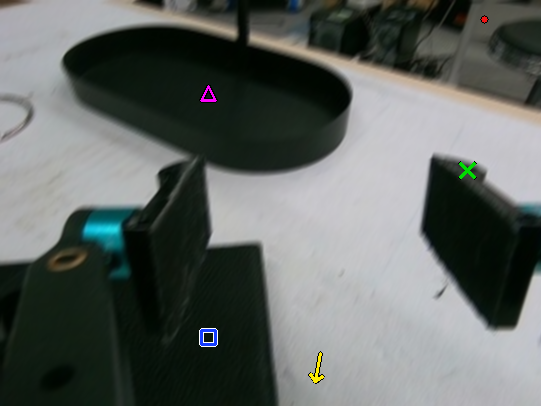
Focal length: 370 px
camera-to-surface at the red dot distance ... 146.6 centimeters
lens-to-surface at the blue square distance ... 16.5 centimeters
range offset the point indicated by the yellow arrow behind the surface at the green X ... 7.3 centimeters
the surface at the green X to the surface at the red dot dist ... 177.2 centimeters
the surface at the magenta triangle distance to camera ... 36.9 centimeters
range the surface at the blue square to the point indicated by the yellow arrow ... 5.2 centimeters
